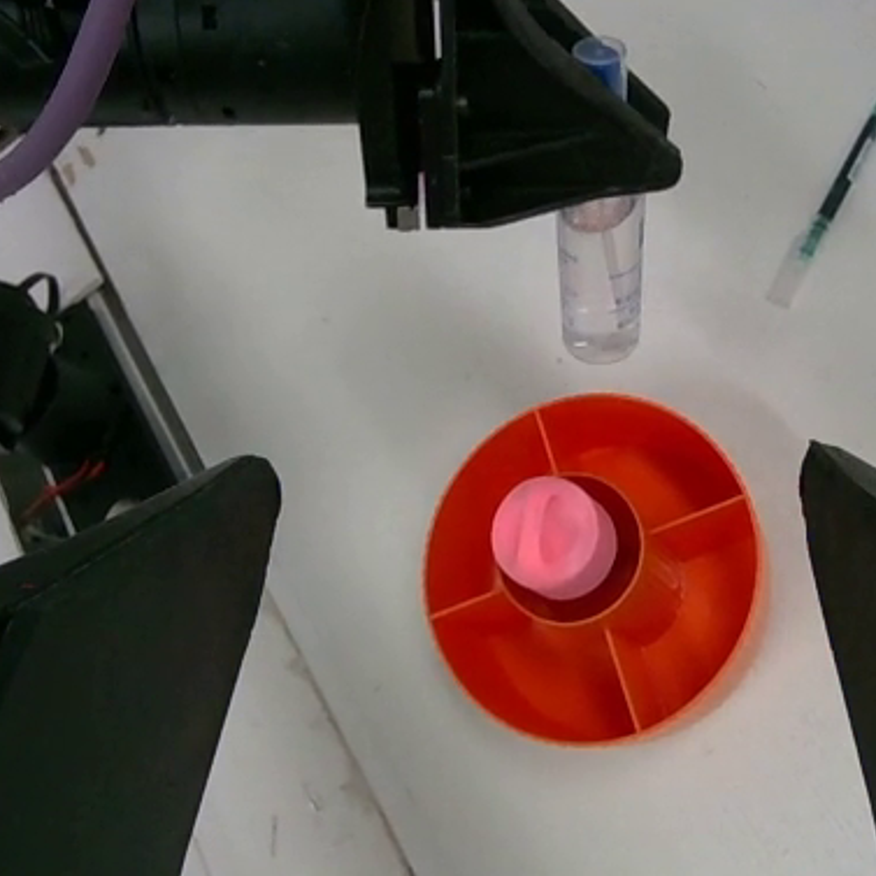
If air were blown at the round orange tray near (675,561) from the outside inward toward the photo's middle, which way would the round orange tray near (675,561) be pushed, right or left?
left
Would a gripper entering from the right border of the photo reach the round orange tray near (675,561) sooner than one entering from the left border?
yes
